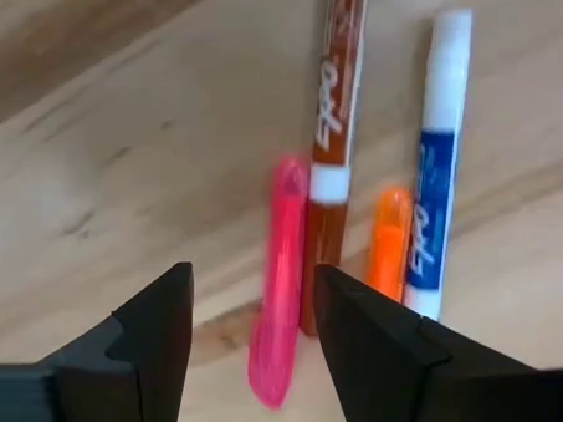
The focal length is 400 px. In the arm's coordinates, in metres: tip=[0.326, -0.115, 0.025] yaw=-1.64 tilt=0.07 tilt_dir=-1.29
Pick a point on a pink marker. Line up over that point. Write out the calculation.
Pink marker: at (271, 361)
Spot straight below the gripper: (249, 252)
Error right in the picture ≈ 0.007 m
Error up in the picture ≈ -0.037 m
Picture right, in the arm's axes = (cos(yaw), sin(yaw)) = (cos(-1.64), sin(-1.64)) = (-0.069, -0.998)
Picture up, in the arm's axes = (-sin(yaw), cos(yaw)) = (0.998, -0.069)
Move = error right · picture right + error up · picture up = 0.007 · (-0.069, -0.998) + (-0.037) · (0.998, -0.069) = (-0.037, -0.004) m
New position = tip + move = (0.326, -0.115) + (-0.037, -0.004) = (0.289, -0.119) m
Distance to move = √((-0.037)² + (-0.004)²) = 0.037 m
Lined up to begin with (within 0.02 m)? 0.037 ≥ 0.02, so no
